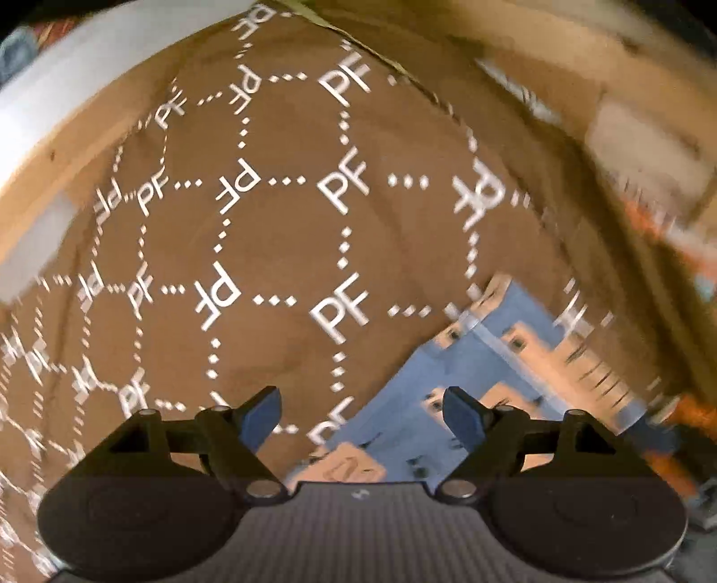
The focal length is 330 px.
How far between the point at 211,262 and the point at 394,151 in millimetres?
115

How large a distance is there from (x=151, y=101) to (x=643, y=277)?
38.8cm

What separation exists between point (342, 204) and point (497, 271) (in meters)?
0.091

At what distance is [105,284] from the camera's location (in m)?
0.186

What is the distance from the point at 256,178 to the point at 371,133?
0.069m

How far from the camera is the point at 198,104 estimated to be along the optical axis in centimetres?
17.9

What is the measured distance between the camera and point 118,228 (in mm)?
185

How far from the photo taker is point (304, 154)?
0.563ft

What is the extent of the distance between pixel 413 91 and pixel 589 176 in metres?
0.140

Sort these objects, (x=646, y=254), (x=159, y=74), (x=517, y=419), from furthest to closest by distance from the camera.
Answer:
(x=159, y=74), (x=646, y=254), (x=517, y=419)

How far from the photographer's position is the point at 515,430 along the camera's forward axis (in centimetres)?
8.3

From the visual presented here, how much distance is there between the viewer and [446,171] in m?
0.163

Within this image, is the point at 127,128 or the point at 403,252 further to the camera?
the point at 127,128

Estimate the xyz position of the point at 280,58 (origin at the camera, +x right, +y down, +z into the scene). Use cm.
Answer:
(-5.2, -15.8, 16.2)

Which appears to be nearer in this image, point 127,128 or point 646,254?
point 646,254

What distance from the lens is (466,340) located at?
0.559 feet

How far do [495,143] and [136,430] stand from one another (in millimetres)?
208

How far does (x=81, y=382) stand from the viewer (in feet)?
0.582

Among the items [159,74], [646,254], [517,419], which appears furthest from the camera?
[159,74]

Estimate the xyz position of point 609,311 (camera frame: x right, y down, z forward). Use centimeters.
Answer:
(15.9, 0.1, 17.3)

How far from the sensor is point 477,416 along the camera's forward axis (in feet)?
0.334

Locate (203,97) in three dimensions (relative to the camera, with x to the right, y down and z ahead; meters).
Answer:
(-0.111, -0.148, 0.178)
